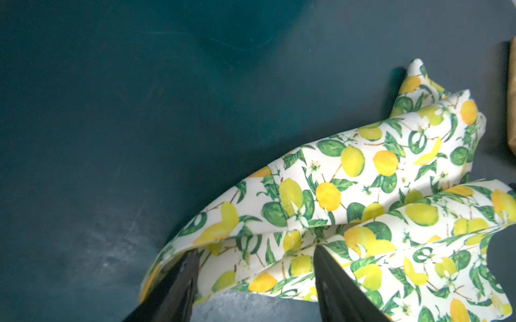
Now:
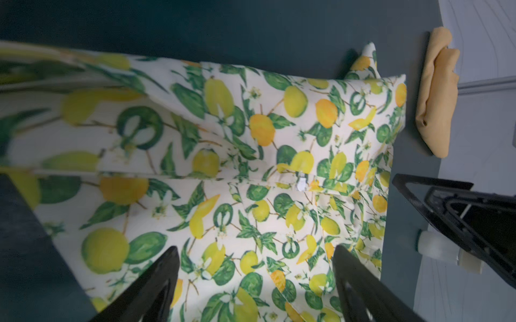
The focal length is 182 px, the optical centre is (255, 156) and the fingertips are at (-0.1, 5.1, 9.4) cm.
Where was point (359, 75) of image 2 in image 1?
[411, 97]
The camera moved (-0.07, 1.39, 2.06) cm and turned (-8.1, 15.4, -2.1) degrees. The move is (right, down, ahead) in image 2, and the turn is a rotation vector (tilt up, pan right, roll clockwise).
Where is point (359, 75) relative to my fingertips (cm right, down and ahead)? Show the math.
Match in image 1: (411, 97)
Lens distortion: small, but non-square pixels can throw off triangulation
Estimated depth: about 20.8 cm
Right of the camera: about 11.9 cm
Down from the camera: about -8.7 cm
From the fingertips = (right, down, depth) - fingertips = (11.9, -8.7, 20.8) - (-0.1, 5.1, 9.4) = (12.0, -13.8, 11.4) cm
Would closing now pinch that exact spot? no
